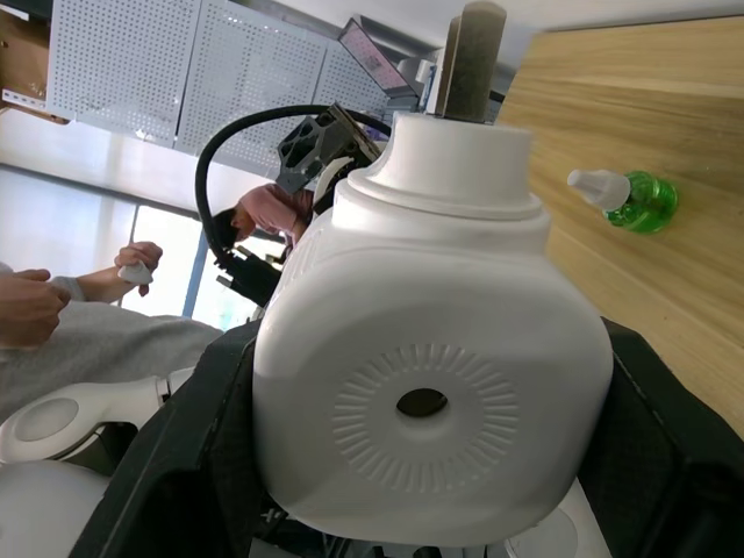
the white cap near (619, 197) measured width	1 inch
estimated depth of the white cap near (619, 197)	12 inches
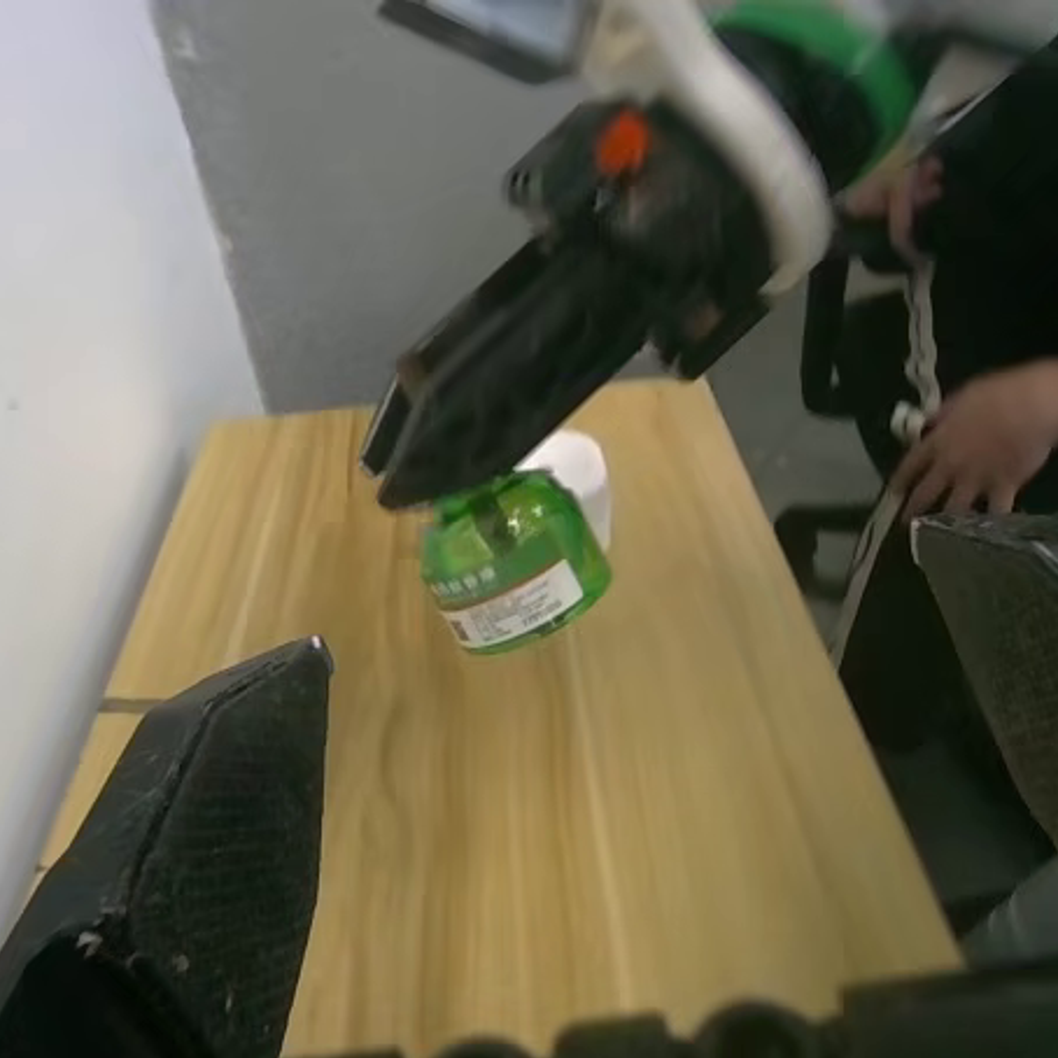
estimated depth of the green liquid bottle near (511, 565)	9 inches
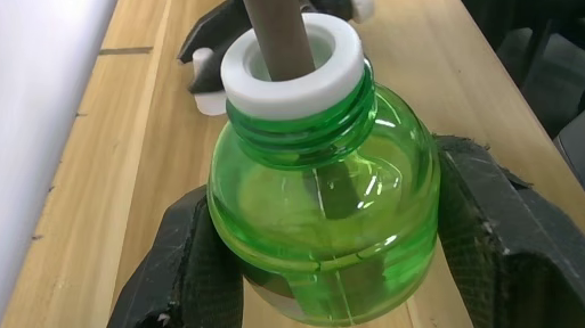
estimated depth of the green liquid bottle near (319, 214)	3 inches
